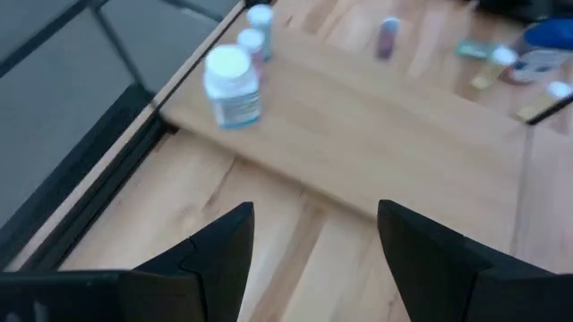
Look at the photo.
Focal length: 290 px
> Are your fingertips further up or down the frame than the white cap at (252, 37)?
The fingertips are further down in the frame.
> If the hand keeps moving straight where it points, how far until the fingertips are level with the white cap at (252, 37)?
About 0.230 m.
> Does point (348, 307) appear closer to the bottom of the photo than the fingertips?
Yes.
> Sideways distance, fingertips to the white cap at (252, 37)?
0.050 m to the left to line up with the white cap at (252, 37).
